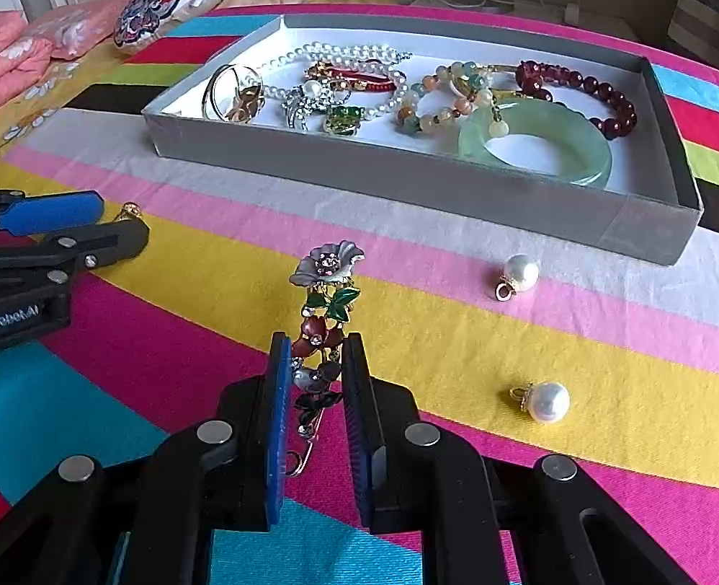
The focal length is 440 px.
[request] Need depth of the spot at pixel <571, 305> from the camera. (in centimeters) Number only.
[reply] 16.1
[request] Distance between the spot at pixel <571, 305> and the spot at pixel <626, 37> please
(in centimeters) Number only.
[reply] 87.6
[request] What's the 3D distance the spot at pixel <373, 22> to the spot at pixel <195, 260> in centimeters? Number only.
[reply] 23.6
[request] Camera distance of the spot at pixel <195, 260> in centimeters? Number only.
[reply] 19.0
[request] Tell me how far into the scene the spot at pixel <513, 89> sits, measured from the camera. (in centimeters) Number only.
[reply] 25.7
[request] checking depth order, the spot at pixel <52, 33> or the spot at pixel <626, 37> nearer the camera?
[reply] spot at pixel <626, 37>
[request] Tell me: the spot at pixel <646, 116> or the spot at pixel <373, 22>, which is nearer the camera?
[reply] spot at pixel <646, 116>
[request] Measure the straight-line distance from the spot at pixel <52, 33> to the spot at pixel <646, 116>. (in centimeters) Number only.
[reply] 148.4
